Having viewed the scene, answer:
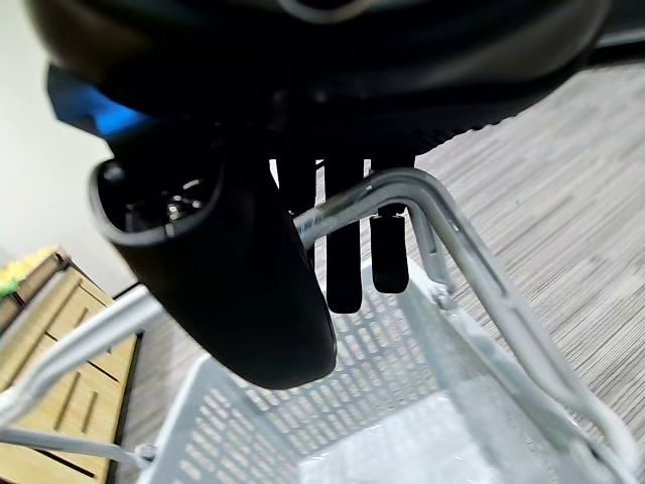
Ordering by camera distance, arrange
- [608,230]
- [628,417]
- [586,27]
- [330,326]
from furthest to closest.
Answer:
[608,230] → [628,417] → [330,326] → [586,27]

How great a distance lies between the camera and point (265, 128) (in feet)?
0.181

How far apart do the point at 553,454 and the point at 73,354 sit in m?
0.237

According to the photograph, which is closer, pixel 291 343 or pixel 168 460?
pixel 291 343

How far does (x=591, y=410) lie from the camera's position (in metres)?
0.091

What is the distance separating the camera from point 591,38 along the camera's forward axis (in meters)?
0.053

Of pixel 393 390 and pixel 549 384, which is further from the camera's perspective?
pixel 393 390

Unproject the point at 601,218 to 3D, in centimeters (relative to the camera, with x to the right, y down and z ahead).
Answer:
(87.3, -10.5, 93.9)

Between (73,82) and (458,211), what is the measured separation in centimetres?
9.2

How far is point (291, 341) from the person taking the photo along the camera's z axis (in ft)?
0.238

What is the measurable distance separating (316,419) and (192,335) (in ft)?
1.197

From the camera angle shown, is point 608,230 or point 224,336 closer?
point 224,336

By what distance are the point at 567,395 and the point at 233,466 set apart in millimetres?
318

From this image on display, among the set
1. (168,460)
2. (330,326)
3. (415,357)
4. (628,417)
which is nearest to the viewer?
(330,326)

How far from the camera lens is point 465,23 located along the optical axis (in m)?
0.044

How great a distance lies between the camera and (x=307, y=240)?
0.282ft

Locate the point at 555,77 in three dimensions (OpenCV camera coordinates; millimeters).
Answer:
(43, -32, 55)

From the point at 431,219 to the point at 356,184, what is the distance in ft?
0.086

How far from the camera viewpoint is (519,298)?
83mm

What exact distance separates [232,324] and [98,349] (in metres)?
0.079

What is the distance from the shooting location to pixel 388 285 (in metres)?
0.138

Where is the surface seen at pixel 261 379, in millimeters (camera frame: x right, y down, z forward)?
(-15, 32, 76)

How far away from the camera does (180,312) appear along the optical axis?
0.204 feet
